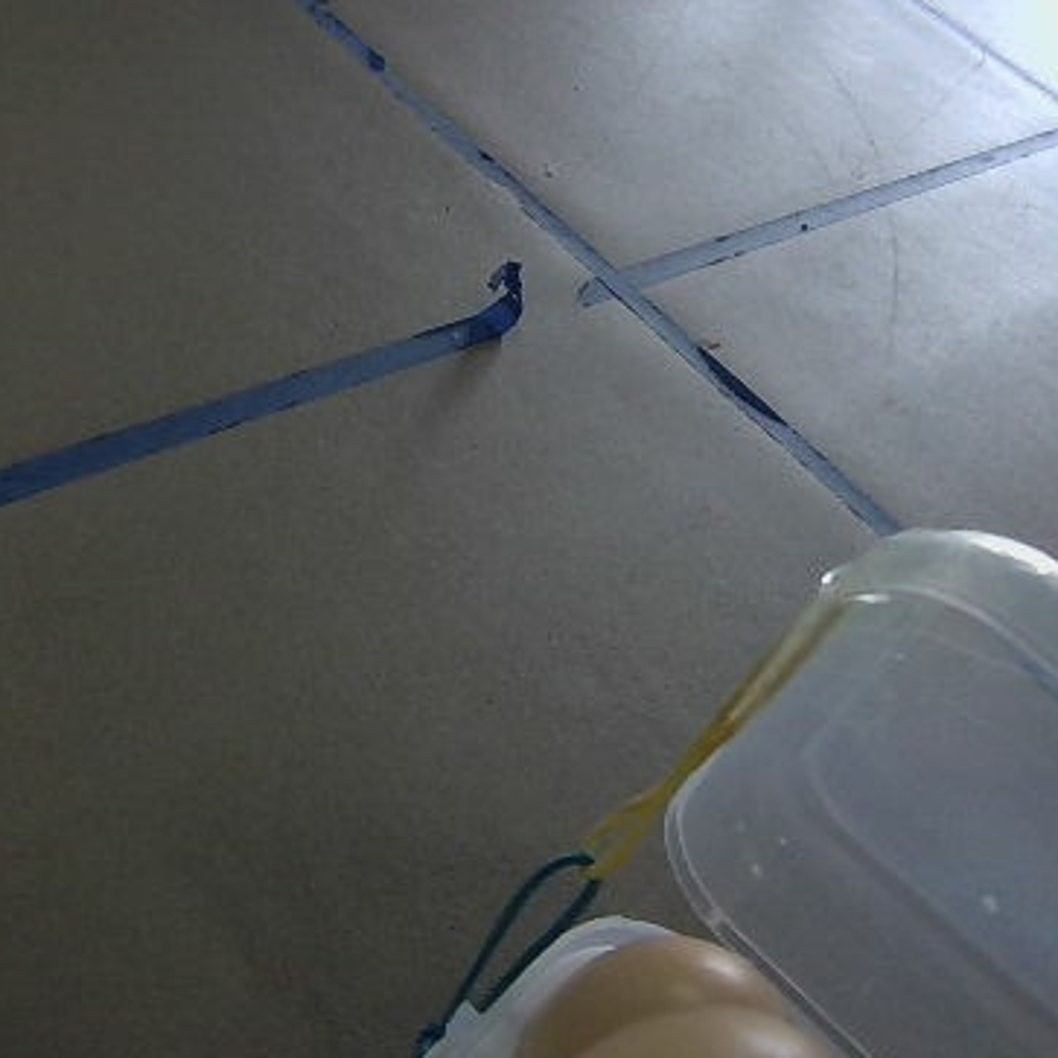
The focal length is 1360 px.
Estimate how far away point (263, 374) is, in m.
0.362
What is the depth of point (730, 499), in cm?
39.3
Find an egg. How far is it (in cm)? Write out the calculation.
Pixel: (636, 983)
Opposite edges: (519, 1043), (754, 965)
Size in pixels = √((754 − 519)² + (1043 − 965)²) = 248 px
Actual size ≈ 3.6 cm
Depth = focal length × actual size / size in pixels = 1360 × 3.6 / 248 = 19.7 cm
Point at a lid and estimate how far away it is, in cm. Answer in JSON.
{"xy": [1050, 881], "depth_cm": 26.2}
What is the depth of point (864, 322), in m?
0.495
